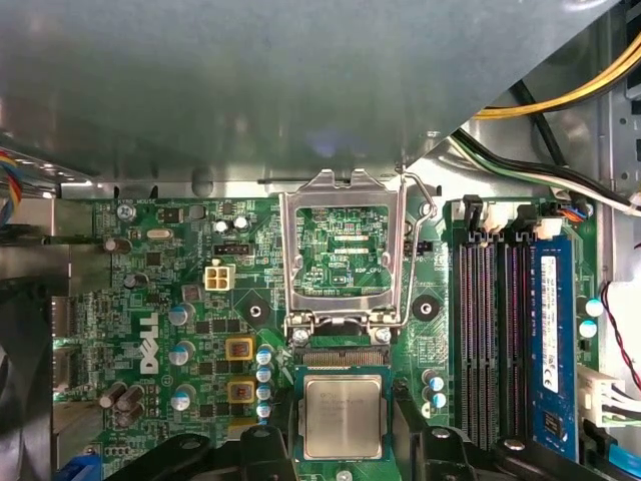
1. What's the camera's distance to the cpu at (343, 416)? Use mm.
149
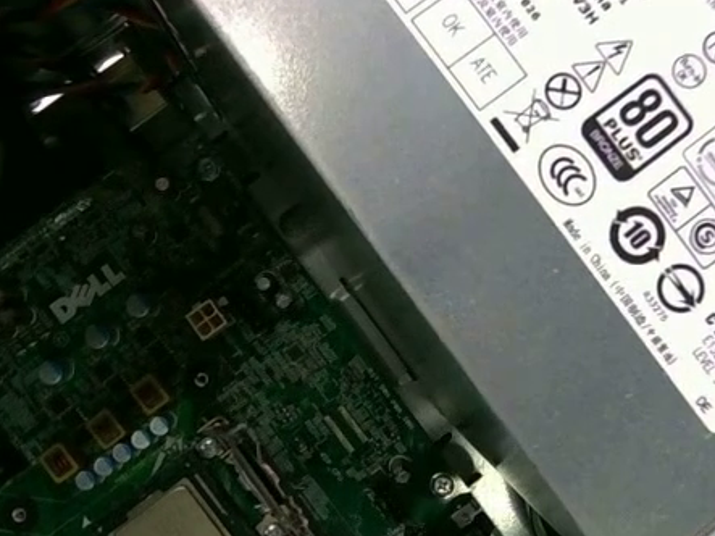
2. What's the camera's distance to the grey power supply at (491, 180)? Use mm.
77
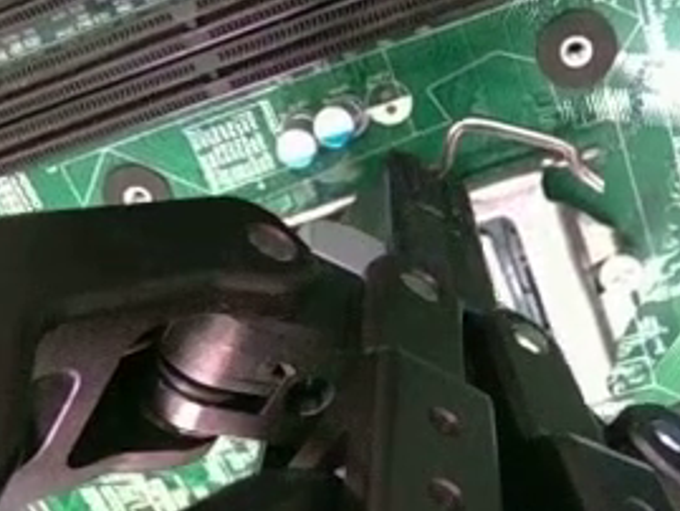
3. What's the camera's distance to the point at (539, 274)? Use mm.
166
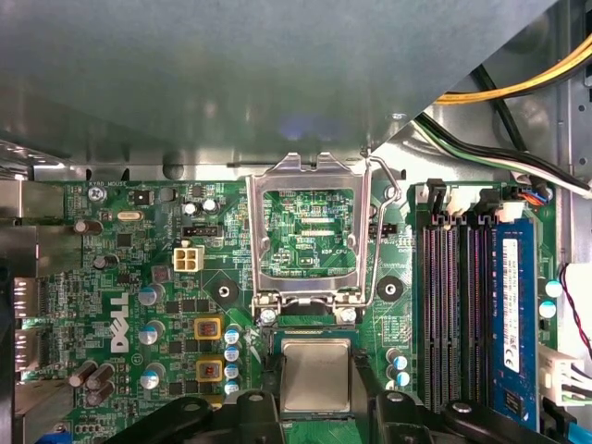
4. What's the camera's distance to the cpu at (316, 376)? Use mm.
157
